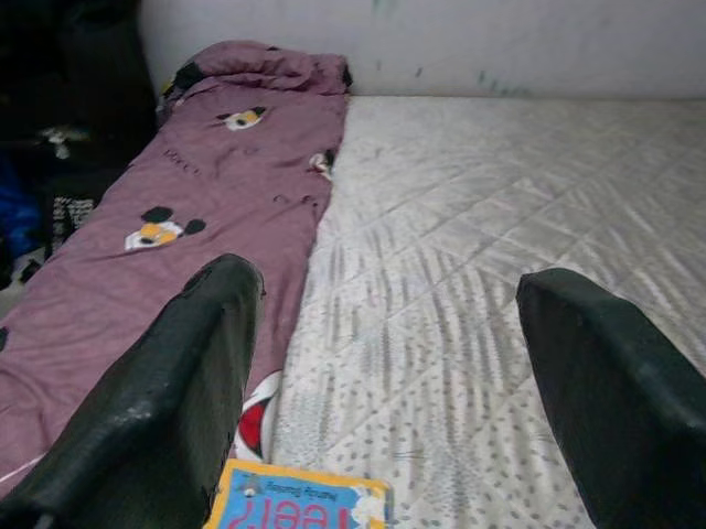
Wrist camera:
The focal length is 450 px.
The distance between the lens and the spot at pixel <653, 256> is 0.742 m.
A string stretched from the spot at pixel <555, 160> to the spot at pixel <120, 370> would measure 1.105 m.
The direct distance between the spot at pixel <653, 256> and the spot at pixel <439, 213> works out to 0.361 m.
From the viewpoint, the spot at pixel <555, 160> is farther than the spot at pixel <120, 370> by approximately 0.959 m.
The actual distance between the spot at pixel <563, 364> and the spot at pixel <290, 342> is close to 0.533 m.
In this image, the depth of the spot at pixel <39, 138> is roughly 1.089 m.
